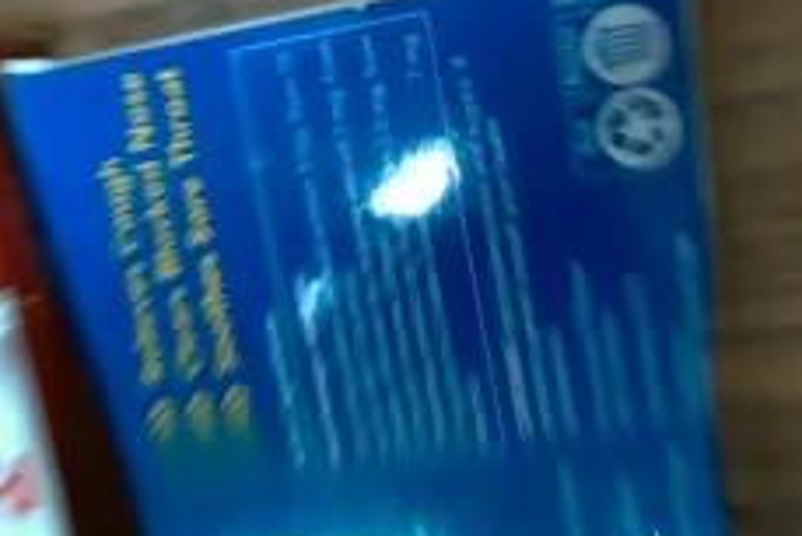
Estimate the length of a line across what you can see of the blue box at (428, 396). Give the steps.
Physical size: about 7.4 cm
Opposite edges: (120, 434), (707, 362)
Size in pixels = sqrt((707 - 120)^2 + (434 - 362)^2) = 591 px
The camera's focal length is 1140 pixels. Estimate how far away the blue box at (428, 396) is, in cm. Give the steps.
Depth = focal length * physical size / size in pixels = 1140 * 7.4 / 591 = 14.3 cm
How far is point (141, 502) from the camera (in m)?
0.151
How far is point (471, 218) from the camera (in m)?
0.135
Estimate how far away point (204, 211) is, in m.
0.140
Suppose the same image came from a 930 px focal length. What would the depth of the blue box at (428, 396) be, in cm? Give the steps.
Depth = focal length * physical size / size in pixels = 930 * 7.4 / 591 = 11.6 cm
